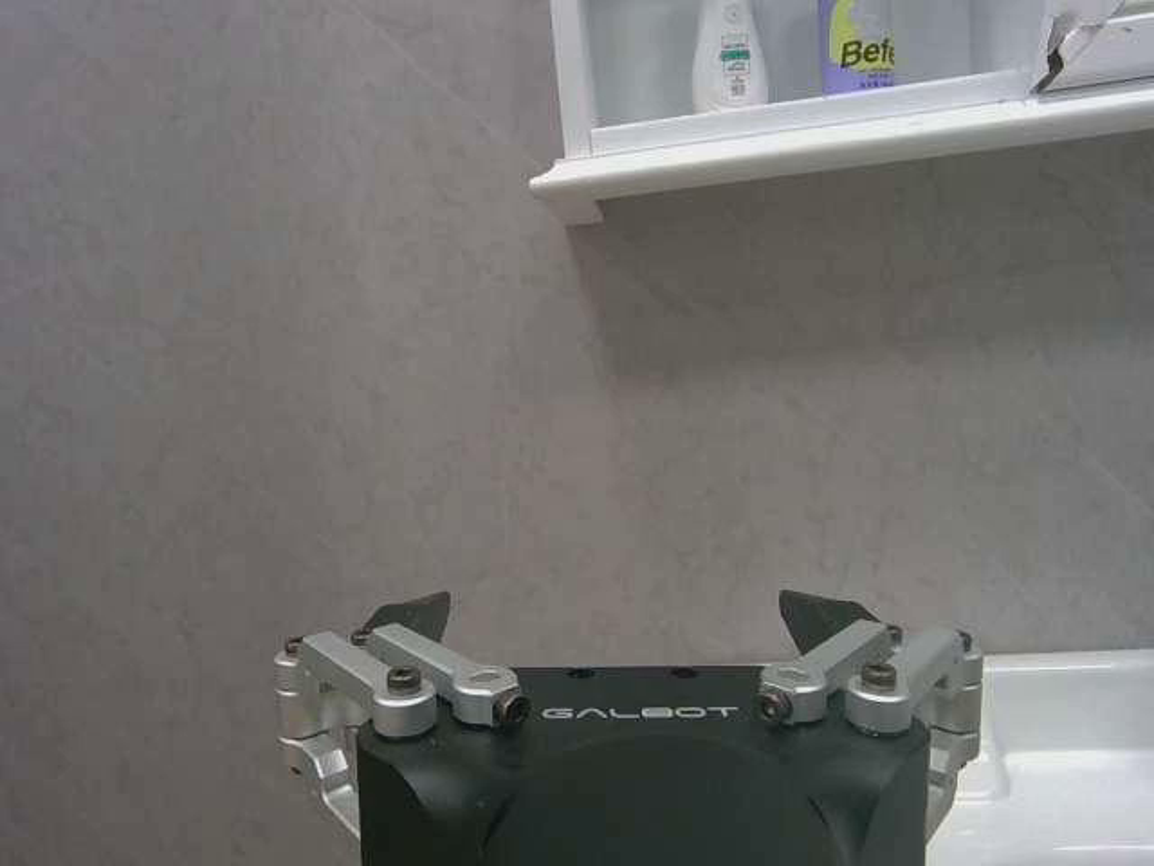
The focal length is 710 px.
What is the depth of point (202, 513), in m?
0.626
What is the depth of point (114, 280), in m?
0.605
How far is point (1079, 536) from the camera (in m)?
0.526
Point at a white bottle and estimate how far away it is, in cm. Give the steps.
Position in the image: (731, 80)
Opposite edges: (695, 55), (763, 55)
Size in pixels = 763 - 695 = 68 px
Physical size ≈ 4.3 cm
Depth = focal length · physical size / size in pixels = 710 · 4.3 / 68 = 44.9 cm
